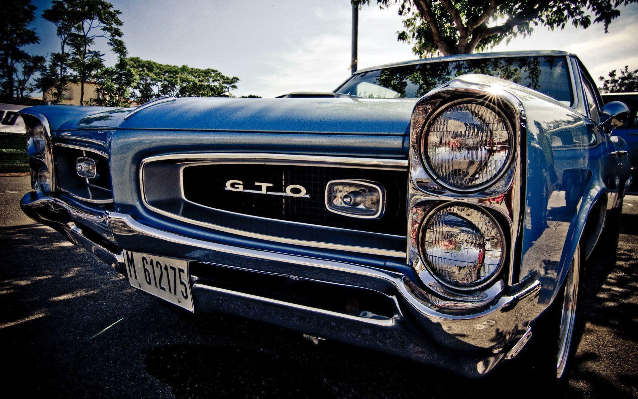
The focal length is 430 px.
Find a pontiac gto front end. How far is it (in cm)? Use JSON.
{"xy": [338, 209], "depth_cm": 134.0}
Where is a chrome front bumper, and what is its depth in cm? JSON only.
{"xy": [300, 315], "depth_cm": 129.3}
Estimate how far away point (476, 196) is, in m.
1.059
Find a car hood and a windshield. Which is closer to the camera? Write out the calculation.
Car hood: at (243, 117), depth ≈ 145.5 cm
Windshield: at (443, 72), depth ≈ 242.8 cm
Depths: 145.5 < 242.8
Closer to the camera: car hood
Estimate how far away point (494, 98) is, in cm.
105.4
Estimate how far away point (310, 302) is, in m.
1.294
